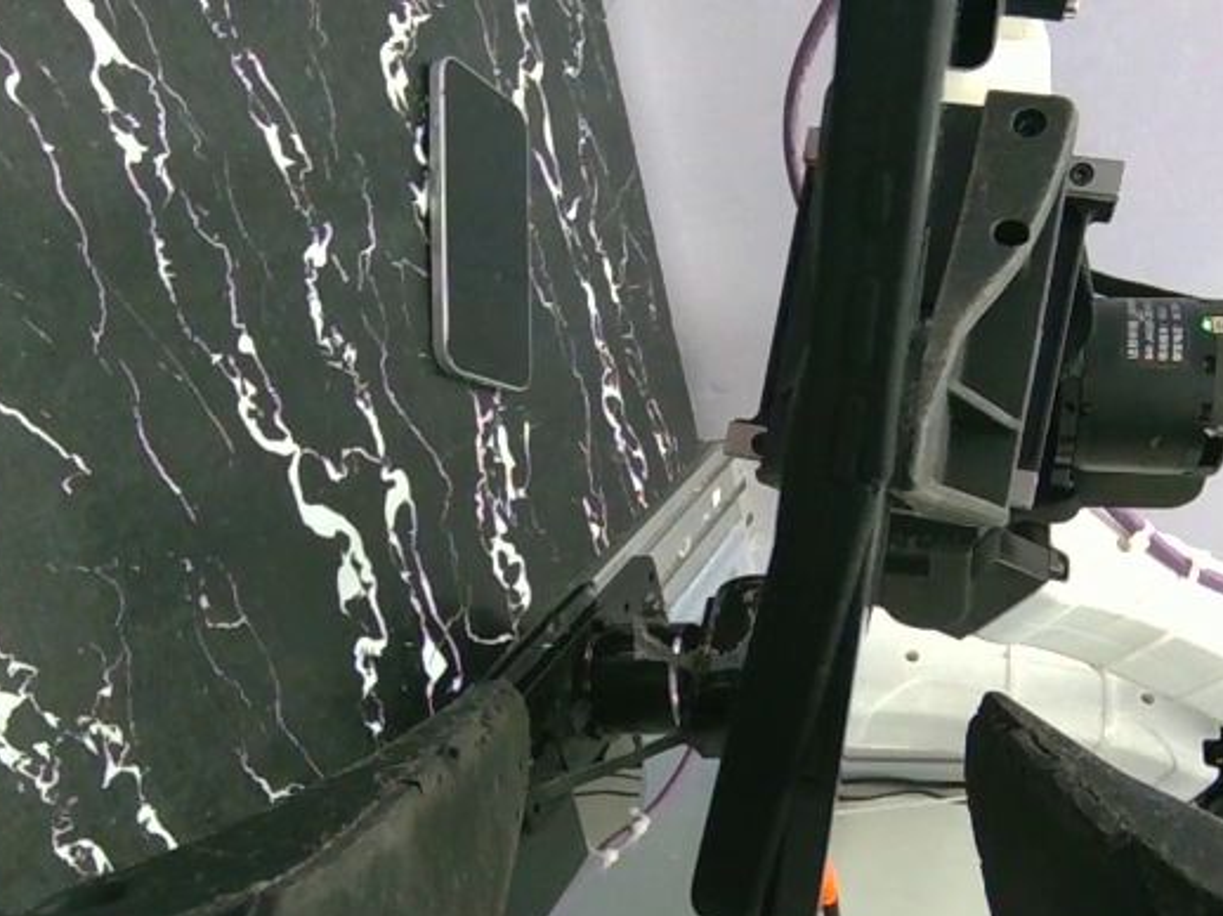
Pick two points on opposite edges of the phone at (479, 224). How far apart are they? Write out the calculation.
Physical span ≈ 15.2 cm
Endpoints: (477, 73), (482, 383)
Span in pixels = √((482 - 477)² + (383 - 73)²) = 310 px
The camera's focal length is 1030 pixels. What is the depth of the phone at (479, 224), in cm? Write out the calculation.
Distance from the camera = focal length × physical span / span in pixels = 1030 × 15.2 / 310 = 50.5 cm
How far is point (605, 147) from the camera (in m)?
0.635
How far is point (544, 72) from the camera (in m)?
0.566
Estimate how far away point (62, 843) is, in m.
0.287
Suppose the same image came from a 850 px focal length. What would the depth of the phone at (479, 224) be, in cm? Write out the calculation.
Distance from the camera = focal length × physical span / span in pixels = 850 × 15.2 / 310 = 41.7 cm
